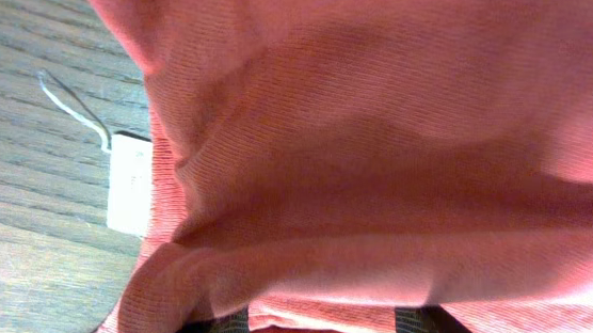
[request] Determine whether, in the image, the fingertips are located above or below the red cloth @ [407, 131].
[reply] below
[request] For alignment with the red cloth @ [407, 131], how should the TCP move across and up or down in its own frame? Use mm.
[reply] right by 22mm and up by 46mm
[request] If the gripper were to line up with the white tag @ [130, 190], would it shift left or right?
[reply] left
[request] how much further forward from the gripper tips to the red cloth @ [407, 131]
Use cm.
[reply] about 0.9cm
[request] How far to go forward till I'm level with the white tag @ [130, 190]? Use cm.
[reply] about 1.2cm
